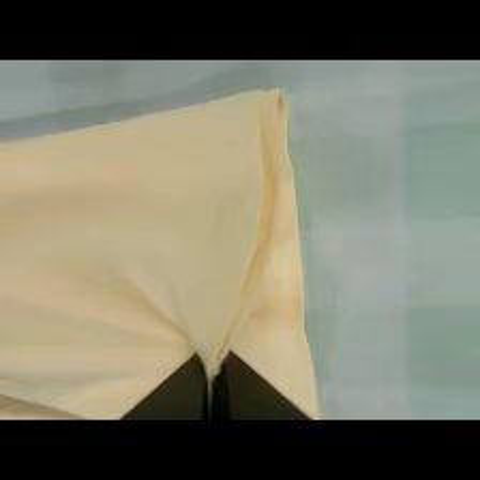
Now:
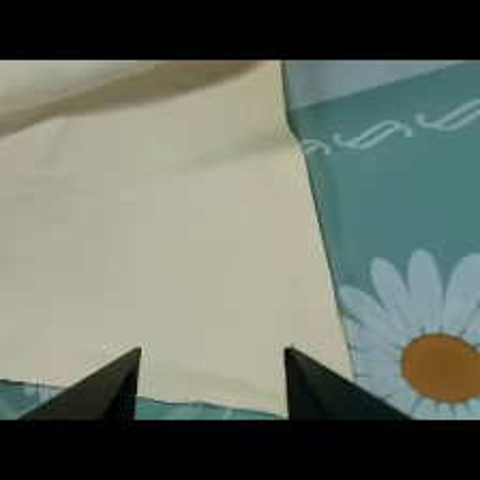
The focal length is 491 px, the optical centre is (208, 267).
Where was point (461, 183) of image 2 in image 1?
out of view
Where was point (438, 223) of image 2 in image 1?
out of view
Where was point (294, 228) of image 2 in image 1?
out of view
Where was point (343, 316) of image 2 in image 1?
out of view
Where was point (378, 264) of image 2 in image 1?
out of view
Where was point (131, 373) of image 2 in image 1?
on the gripper
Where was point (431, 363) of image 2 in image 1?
out of view
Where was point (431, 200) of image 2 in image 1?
out of view
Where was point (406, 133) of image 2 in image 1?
out of view
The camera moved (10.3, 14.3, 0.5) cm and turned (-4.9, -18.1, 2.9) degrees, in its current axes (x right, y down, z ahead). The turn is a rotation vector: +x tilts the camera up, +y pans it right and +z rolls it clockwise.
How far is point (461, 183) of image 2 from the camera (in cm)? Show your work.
Same point in image 1: out of view, so can't triangulate
Depth ≈ 20.4 cm
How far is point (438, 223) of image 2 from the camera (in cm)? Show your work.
Same point in image 1: out of view, so can't triangulate
Depth ≈ 21.5 cm
